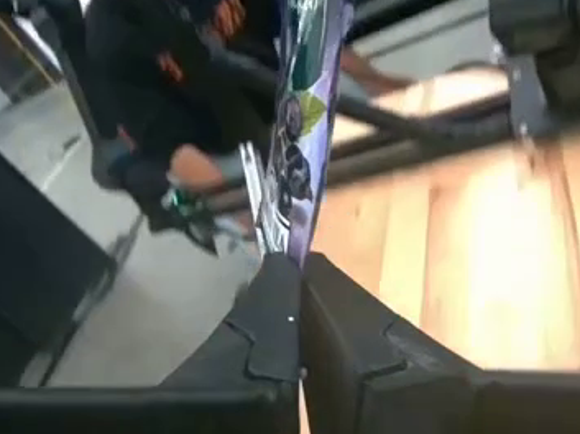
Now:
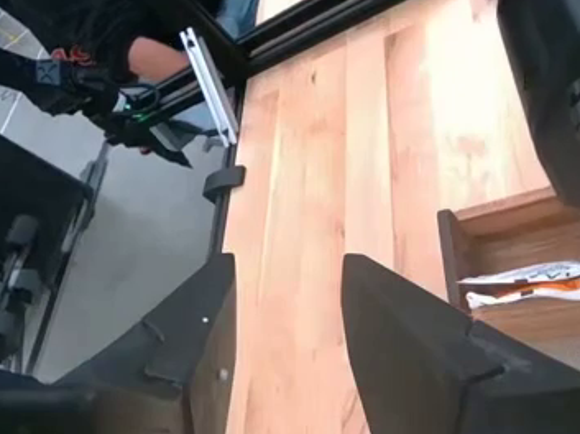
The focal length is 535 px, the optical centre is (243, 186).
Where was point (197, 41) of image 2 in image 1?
[254, 155]
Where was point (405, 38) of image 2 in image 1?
[449, 192]
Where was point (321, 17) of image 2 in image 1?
[370, 154]
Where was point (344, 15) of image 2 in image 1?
[393, 157]
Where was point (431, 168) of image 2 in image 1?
[460, 326]
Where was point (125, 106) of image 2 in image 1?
[173, 198]
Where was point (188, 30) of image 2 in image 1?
[247, 143]
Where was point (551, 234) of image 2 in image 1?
hidden
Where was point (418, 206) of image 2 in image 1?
hidden
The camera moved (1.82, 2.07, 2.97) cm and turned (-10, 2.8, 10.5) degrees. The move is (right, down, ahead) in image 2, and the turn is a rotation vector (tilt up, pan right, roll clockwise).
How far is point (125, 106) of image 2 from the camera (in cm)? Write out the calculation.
In image 1: (173, 198)
Lens distortion: small
With the camera's turn undone = (173, 198) rotated by (10, -2.8, -10.5) degrees = (140, 120)
Parallax in x = 140 - 125 = 15 px
Pixels from centre = 140 - 243 = -103 px
Depth = (focal length × move right - pixels from centre × move ahead) / parallax = (535 × 1.82 - (-103) × 2.97) / 15 = (973.7 - (-305.91)) / 15 = 1279.61 / 15 = 85.3 cm
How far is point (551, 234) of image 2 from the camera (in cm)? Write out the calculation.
In image 1: hidden, so can't triangulate
Estimated depth ≈ 34.6 cm
